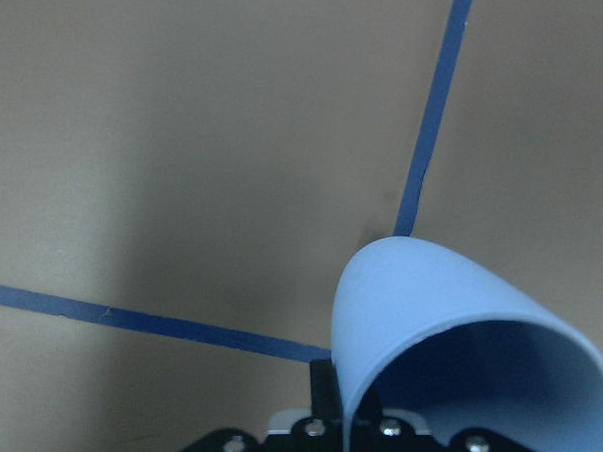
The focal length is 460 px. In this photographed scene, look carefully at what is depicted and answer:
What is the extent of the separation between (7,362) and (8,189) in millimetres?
89

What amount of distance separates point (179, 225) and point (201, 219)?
0.01 metres

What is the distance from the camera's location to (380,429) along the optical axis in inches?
4.43

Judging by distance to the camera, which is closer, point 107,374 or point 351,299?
point 351,299

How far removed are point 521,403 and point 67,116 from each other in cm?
23.5

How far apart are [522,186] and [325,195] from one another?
10.7 centimetres

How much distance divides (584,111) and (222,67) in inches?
7.59

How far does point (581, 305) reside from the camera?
0.26m

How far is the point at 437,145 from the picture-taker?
0.24 meters

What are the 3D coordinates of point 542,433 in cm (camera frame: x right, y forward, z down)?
(7.9, 15.3, 6.8)

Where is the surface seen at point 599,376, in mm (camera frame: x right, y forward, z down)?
(94, 146, 47)

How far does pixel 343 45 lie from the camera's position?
0.23 m

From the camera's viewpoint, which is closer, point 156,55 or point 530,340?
point 530,340

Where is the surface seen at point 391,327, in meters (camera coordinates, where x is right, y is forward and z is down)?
(0.027, 0.141, 0.031)

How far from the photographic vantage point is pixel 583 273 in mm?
258

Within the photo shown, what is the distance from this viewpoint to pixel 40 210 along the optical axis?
0.765 ft

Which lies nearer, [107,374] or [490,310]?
[490,310]

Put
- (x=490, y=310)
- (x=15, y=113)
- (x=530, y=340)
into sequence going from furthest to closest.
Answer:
(x=15, y=113)
(x=530, y=340)
(x=490, y=310)

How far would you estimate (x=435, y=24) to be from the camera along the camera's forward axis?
237mm

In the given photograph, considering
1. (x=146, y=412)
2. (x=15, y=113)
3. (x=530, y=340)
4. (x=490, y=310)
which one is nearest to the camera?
(x=490, y=310)

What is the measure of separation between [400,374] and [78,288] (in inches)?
6.49

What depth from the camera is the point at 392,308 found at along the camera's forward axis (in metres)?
0.15

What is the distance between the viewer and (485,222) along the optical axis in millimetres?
251
